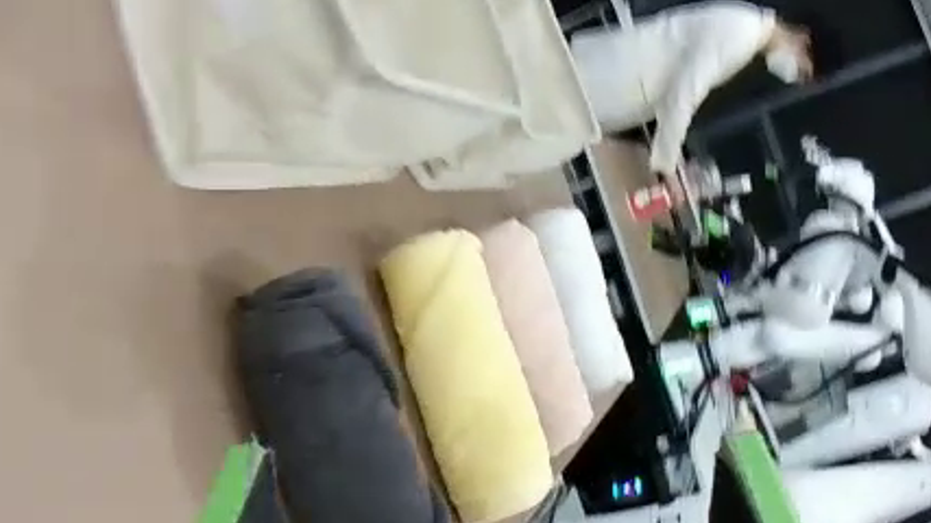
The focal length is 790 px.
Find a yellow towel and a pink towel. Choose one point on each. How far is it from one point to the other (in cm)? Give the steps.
Yellow towel: pixel (482, 428), depth ≈ 54.6 cm
Pink towel: pixel (517, 271), depth ≈ 70.2 cm
Difference across the image ≈ 10.9 cm
Depth difference = 70.2 − 54.6 = 15.6 cm
Distance = √(difference across the image² + depth difference²) = √(10.9² + 15.6²) = 19.0 cm
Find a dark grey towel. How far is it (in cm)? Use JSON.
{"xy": [367, 515], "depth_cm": 37.9}
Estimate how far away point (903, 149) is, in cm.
398.6
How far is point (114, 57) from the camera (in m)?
0.395
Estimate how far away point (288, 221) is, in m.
0.502
